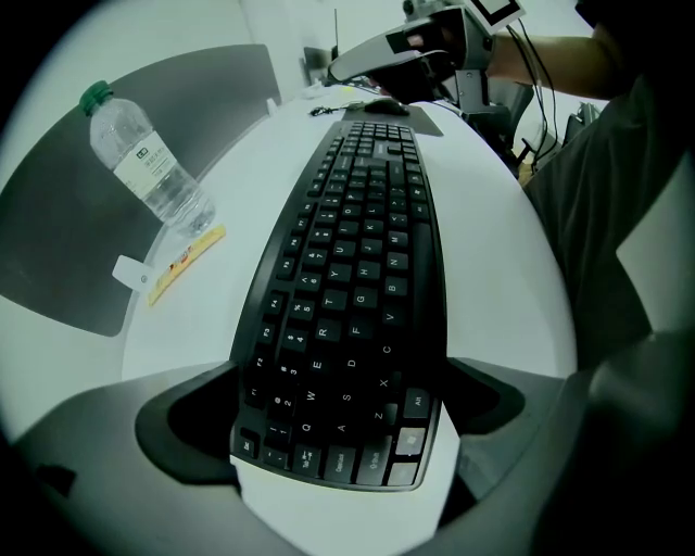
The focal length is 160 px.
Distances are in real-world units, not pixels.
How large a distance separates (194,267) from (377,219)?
20.7 centimetres

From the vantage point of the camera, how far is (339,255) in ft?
0.38

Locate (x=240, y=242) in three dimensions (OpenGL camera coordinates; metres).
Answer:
(-0.115, 0.039, -0.158)

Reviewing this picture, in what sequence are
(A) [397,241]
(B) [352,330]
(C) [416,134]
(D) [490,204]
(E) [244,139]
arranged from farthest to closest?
(E) [244,139] > (C) [416,134] > (D) [490,204] > (A) [397,241] > (B) [352,330]

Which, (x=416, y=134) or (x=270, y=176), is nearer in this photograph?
(x=270, y=176)

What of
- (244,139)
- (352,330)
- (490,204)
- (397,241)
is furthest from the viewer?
(244,139)

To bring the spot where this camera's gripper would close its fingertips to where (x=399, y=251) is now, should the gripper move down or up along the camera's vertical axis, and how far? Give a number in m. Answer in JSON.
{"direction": "up", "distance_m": 0.074}

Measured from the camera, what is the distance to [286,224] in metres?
0.13

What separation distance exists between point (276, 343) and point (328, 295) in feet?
0.17

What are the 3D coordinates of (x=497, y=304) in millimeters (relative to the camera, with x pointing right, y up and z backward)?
(132, -22, -112)

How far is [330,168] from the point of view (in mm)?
161

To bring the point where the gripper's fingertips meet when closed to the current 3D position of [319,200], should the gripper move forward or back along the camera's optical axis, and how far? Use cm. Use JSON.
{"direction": "forward", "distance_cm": 3.0}

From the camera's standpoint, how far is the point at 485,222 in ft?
0.48

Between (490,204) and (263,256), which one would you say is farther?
(490,204)

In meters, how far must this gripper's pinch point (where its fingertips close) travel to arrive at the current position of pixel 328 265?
0.07

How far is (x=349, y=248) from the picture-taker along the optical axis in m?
0.12

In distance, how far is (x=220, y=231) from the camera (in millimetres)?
166

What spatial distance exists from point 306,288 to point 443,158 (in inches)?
10.78

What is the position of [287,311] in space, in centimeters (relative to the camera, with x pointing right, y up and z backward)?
(-4.3, -2.3, -11.4)

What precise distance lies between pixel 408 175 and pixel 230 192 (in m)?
0.25

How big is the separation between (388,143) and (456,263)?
17.9 cm

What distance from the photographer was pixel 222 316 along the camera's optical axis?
0.417 feet

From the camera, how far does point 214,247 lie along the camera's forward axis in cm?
16.0

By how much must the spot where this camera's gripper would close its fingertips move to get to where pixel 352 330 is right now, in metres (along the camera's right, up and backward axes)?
(-0.005, 0.022, 0.012)

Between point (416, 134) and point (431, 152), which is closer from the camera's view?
point (431, 152)

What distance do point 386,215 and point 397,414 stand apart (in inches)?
5.93

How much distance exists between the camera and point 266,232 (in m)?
0.16
